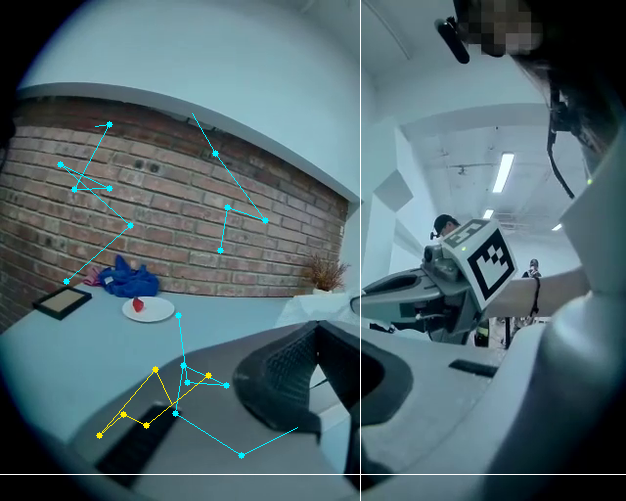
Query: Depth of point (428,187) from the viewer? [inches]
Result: about 97.5 inches
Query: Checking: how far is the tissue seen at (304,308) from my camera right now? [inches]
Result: about 6.1 inches
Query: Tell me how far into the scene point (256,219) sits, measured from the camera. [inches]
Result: about 24.9 inches
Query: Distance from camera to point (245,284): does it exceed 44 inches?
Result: nope
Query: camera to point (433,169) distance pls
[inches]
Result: about 86.0 inches
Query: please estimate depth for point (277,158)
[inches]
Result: about 26.0 inches
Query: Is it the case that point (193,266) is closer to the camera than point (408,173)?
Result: yep
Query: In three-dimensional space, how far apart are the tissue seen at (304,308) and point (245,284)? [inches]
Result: about 22.0 inches
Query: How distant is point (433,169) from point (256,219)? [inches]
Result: about 130.5 inches
